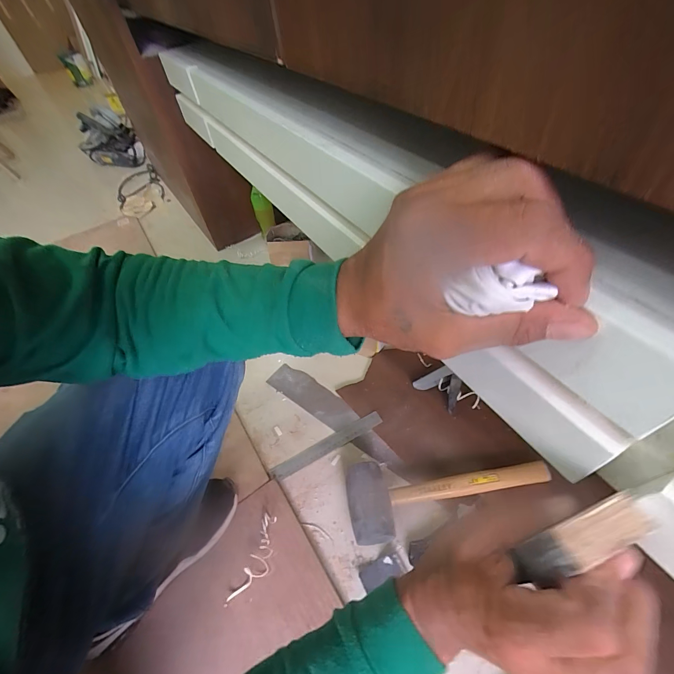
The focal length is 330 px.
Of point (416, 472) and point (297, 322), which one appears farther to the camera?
point (416, 472)

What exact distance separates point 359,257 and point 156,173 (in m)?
1.598

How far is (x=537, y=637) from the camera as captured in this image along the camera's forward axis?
173 millimetres

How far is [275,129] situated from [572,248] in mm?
339

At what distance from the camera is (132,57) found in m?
0.758

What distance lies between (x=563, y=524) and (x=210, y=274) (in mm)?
292

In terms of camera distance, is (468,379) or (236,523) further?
(236,523)

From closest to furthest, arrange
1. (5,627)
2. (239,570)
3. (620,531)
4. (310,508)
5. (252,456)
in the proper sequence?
(620,531) → (5,627) → (239,570) → (310,508) → (252,456)

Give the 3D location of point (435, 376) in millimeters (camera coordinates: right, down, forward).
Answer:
(206, 82, 700)

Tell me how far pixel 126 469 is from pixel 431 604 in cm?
29.2

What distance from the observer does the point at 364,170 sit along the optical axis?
0.872 feet

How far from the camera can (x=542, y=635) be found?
17.2cm

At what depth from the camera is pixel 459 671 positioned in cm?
44.5

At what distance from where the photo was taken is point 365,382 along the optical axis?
72.8 centimetres

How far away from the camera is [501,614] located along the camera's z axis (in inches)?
7.39

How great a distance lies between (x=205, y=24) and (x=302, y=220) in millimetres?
279

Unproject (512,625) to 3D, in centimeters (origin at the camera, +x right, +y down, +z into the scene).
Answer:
(9.6, 15.7, 18.2)

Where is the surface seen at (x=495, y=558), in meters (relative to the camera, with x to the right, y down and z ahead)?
(0.104, 0.146, 0.221)

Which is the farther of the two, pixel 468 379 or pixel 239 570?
pixel 239 570

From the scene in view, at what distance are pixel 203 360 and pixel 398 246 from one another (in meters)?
0.206

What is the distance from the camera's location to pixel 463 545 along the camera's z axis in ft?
0.751

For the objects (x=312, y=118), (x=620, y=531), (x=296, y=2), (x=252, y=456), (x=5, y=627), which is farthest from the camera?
(x=252, y=456)

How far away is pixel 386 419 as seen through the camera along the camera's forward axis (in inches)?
26.65
